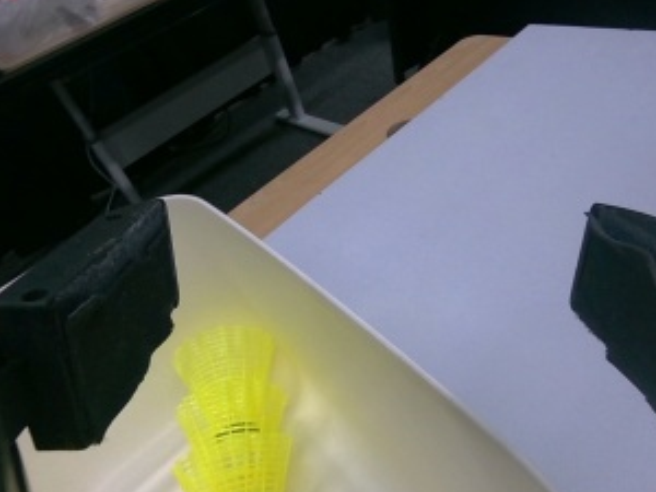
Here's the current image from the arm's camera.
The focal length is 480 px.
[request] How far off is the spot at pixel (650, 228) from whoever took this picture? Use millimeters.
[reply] Around 81 mm.
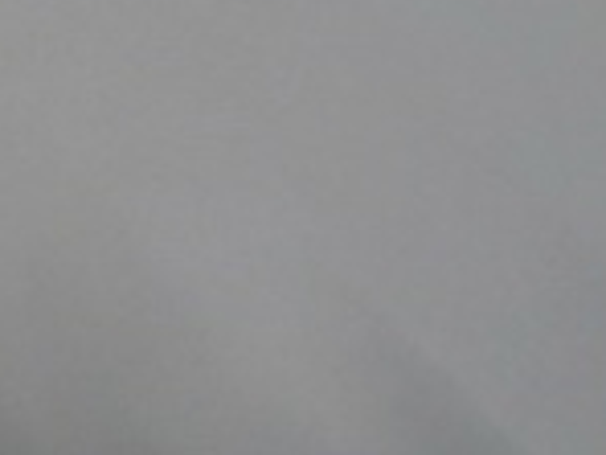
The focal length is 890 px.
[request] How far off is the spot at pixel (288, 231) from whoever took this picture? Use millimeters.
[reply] Around 172 mm.
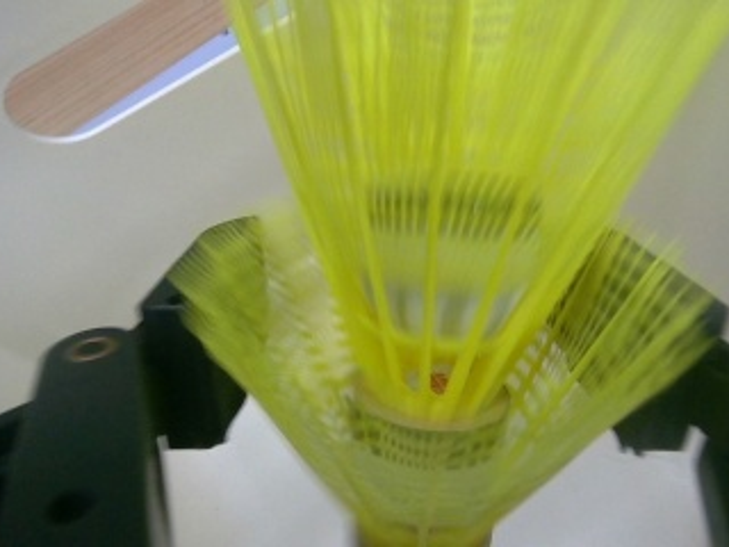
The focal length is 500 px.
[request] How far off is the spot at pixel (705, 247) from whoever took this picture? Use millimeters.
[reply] Around 195 mm.
